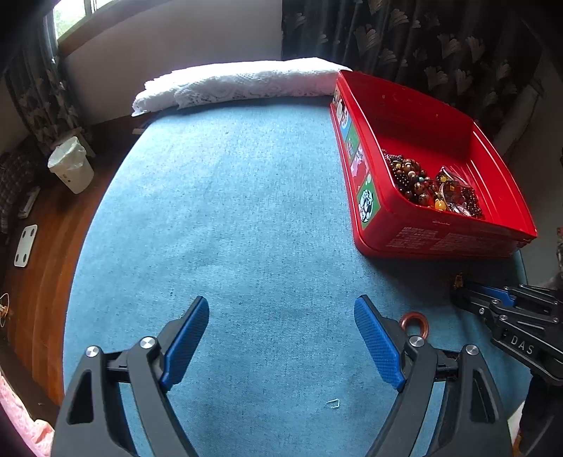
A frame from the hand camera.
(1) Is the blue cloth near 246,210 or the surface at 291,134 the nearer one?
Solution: the blue cloth near 246,210
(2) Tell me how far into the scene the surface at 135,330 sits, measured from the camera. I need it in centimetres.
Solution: about 12.1 centimetres
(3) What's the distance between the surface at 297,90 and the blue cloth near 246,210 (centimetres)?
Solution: about 21.5 centimetres
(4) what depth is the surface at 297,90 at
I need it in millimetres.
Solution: about 257 millimetres
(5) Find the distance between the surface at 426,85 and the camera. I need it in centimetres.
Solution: about 61.4 centimetres
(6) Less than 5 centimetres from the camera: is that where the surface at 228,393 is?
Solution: no
